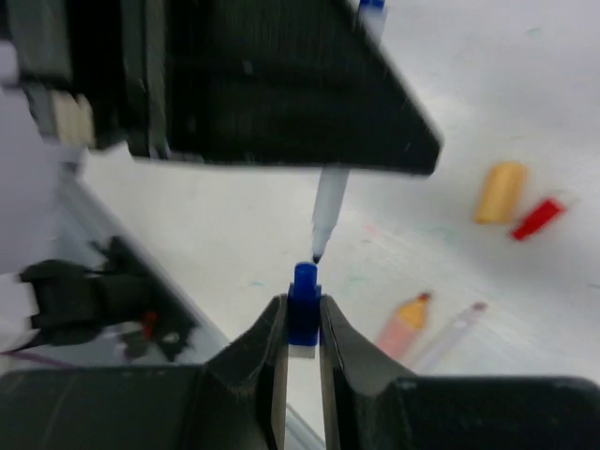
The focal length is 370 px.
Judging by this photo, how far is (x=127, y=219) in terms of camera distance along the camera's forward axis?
517mm

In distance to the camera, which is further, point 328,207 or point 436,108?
point 436,108

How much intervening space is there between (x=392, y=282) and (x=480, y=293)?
0.219 feet

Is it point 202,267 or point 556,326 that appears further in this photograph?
point 202,267

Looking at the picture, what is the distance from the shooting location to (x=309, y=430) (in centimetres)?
35.0

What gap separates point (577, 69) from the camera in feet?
0.753

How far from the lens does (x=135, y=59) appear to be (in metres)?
0.078

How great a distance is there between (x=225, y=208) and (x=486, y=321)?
27.7cm

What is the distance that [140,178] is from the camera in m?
0.497

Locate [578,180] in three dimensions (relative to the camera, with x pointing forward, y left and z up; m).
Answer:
(0.231, -0.172, 0.032)

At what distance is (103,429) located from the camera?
36 mm

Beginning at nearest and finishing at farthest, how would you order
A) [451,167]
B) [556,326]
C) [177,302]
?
[556,326]
[451,167]
[177,302]

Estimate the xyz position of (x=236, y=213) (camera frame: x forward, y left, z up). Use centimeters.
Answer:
(39.8, 7.6, 1.9)

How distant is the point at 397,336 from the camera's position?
11.39 inches

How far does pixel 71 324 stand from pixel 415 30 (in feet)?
1.361

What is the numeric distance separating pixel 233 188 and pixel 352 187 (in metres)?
0.142

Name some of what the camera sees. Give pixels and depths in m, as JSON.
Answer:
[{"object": "blue pen cap", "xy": [303, 314], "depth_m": 0.140}]

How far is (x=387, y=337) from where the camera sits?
0.977 ft
